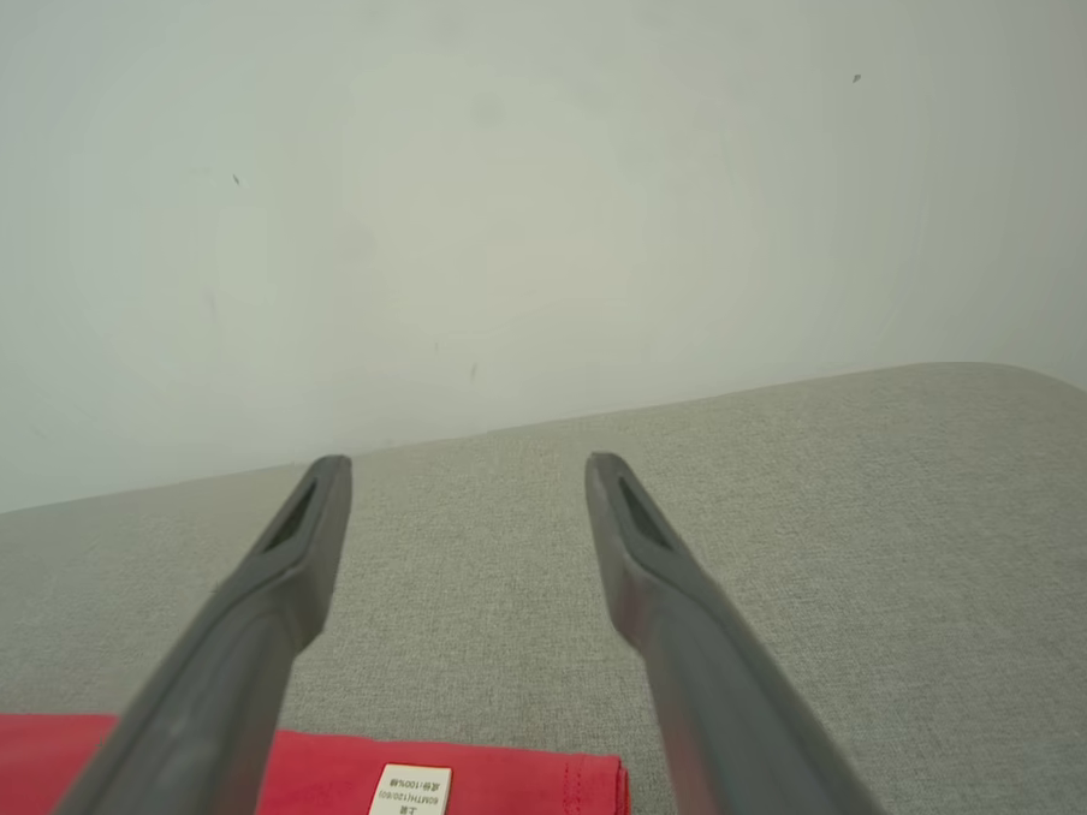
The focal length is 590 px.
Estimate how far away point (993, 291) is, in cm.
53.4
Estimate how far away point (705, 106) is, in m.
0.499
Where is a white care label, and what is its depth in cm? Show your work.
Pixel: (415, 786)
Edge pixels: (373, 802), (444, 808)
Size in the image = sqrt((444 - 373)^2 + (808 - 802)^2) = 71 px
True size: about 2.5 cm
Distance from the camera = focal length * true size / size in the image = 590 * 2.5 / 71 = 20.8 cm
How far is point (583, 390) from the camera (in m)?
0.622
